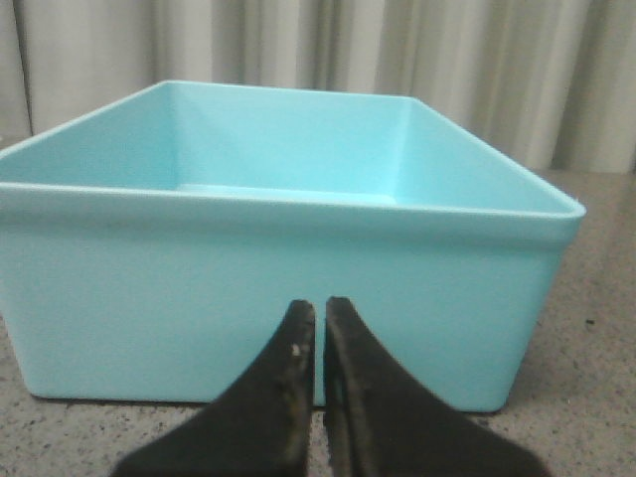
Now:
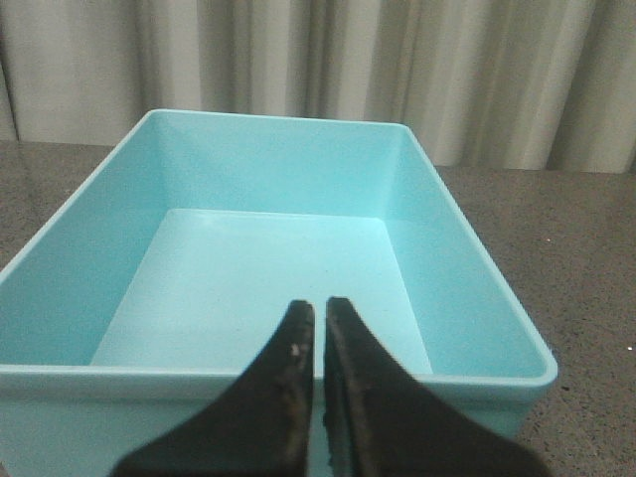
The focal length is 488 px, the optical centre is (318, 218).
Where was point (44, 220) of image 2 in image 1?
hidden
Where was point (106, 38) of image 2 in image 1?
[123, 34]
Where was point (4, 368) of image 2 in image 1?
[23, 189]
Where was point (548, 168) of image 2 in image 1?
[553, 168]
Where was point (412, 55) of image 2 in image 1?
[416, 56]
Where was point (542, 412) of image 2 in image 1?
[568, 339]
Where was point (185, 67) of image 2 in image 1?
[197, 64]
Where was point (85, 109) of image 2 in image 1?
[99, 105]
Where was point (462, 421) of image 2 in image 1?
on the gripper
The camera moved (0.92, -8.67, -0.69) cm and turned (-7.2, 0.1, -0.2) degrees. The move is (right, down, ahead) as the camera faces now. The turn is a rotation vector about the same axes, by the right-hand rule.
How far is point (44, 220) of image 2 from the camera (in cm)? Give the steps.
Match in image 1: hidden, so can't triangulate
Depth ≈ 46.2 cm
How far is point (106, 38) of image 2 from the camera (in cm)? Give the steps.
Match in image 1: (123, 34)
Lens distortion: small
Corrected for the turn = (123, 34) rotated by (7.2, -0.1, 0.2) degrees = (111, -41)
Shift in y = -41 − 38 = -79 px
Pixels from centre = -41 − 218 = -259 px
Depth = (focal length × move down − pixels from centre × move ahead) / shift = (488 × (-8.67) − (-259) × (-0.69)) / (-79) = (-4230.96 − 178.71) / (-79) = -4409.67 / (-79) = 55.8 cm
